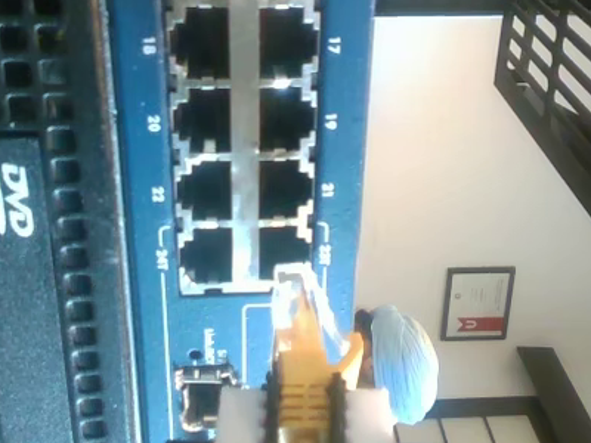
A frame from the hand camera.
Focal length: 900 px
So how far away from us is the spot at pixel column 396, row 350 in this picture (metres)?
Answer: The camera is 2.100 metres from the spot at pixel column 396, row 350.
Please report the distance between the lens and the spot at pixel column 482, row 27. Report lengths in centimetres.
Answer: 328.2 centimetres from the camera.
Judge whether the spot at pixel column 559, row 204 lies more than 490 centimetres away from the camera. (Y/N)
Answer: N.
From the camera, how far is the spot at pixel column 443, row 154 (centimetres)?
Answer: 362.0 centimetres or so.
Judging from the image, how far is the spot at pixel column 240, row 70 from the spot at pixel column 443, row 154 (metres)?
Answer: Estimated: 3.527 metres.
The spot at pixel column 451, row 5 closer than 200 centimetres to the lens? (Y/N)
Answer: Y.
